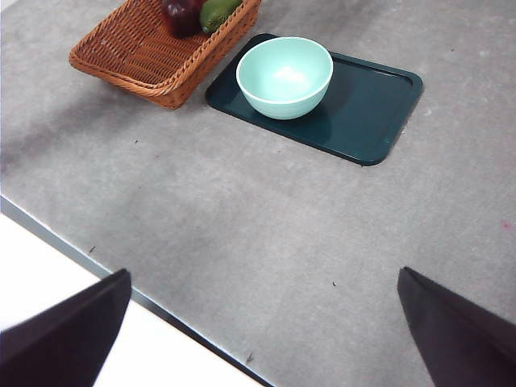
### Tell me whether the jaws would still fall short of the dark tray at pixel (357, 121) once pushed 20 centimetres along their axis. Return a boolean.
True

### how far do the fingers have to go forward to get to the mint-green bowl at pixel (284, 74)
About 42.4 centimetres.

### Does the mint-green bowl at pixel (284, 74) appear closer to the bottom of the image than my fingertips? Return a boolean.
False.

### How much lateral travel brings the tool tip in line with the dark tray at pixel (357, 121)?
11.9 centimetres to the right to line up with the dark tray at pixel (357, 121).

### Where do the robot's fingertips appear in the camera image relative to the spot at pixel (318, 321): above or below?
The robot's fingertips appear above the spot at pixel (318, 321) in the camera image.

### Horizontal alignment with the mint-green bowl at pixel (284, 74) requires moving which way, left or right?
That's right.

